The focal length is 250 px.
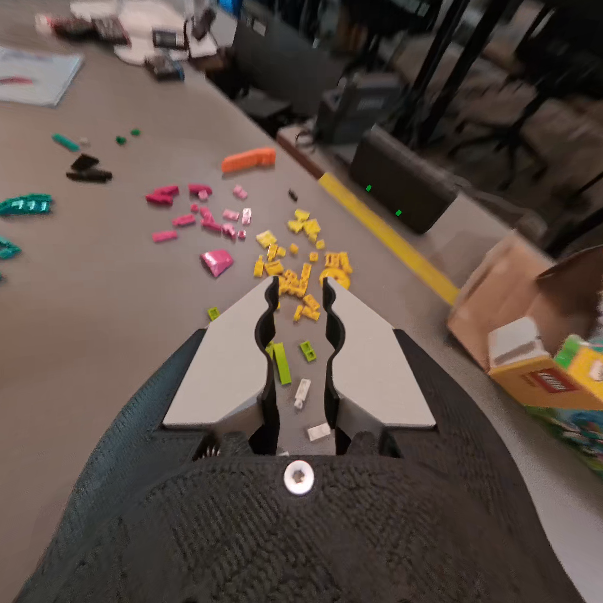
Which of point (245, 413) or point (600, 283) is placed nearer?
point (245, 413)

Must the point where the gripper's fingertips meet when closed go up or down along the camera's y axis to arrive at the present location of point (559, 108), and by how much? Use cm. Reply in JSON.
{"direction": "up", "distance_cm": 180.7}

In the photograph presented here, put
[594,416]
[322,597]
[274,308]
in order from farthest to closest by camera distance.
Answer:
1. [594,416]
2. [274,308]
3. [322,597]

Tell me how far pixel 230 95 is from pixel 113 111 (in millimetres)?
205

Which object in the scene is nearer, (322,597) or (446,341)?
(322,597)

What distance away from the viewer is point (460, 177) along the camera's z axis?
1.62 meters

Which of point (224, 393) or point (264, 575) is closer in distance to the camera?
point (264, 575)

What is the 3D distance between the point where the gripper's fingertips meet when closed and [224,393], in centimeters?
9.4

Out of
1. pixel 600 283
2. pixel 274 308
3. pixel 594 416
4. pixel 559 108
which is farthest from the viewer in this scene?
pixel 559 108

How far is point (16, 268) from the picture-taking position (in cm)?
21.5

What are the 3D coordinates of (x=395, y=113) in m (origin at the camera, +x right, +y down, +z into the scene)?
(0.591, -1.185, 1.595)

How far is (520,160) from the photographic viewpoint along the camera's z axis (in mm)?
1849

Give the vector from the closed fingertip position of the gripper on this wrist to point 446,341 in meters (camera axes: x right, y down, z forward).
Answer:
(0.142, 0.053, 0.093)

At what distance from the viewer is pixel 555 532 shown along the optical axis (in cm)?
18.5

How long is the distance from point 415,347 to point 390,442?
0.04m

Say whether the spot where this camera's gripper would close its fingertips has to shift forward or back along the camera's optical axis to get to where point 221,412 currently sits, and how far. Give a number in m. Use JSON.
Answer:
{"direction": "back", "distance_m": 0.087}

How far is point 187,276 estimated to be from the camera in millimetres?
237

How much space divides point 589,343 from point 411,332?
0.403 ft

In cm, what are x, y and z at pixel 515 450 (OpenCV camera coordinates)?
(17.7, 12.3, 20.8)

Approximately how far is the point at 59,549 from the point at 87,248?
0.859 ft

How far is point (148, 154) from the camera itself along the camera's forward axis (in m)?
0.30

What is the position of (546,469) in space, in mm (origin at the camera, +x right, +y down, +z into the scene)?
(199, 136, 205)

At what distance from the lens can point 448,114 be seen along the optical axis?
1.99m

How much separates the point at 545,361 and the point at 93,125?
0.52 m

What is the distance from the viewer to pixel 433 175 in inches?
10.75

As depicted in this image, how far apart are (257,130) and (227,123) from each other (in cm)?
4.2

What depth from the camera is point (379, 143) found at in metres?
0.29
